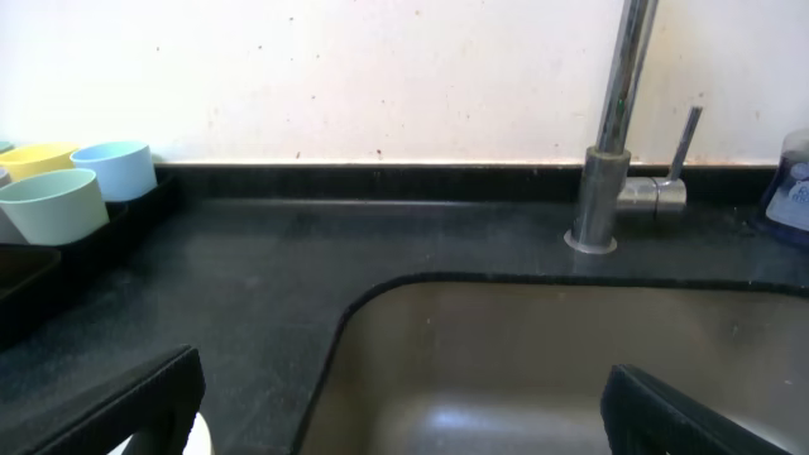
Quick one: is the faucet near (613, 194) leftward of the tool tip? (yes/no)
No.
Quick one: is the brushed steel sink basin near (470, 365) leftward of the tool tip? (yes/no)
No.
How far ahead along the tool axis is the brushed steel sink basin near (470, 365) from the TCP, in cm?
About 22.5 cm.
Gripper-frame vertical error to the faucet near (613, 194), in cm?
Down: 6.8 cm.
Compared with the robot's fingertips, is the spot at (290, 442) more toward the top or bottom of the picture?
Bottom.
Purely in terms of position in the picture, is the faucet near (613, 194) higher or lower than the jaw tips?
Higher.
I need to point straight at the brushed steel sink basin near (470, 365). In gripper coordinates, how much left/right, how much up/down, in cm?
Right: 6.2 cm; down: 23.1 cm.
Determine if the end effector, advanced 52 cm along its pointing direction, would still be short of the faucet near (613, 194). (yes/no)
No.
